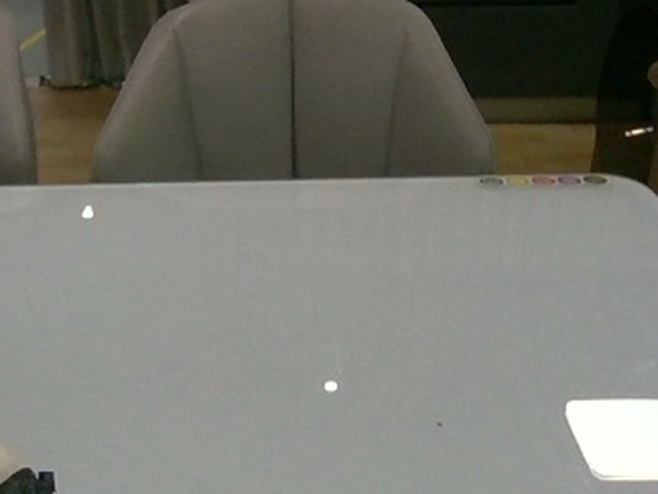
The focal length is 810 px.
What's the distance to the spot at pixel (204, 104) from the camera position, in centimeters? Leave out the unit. 100.3
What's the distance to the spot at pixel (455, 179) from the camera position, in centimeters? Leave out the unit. 90.5
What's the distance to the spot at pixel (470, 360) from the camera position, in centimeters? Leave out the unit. 59.3
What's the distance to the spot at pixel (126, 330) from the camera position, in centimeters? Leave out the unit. 62.3
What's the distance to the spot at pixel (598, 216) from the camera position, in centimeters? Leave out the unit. 83.0
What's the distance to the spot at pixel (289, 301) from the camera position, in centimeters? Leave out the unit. 66.6
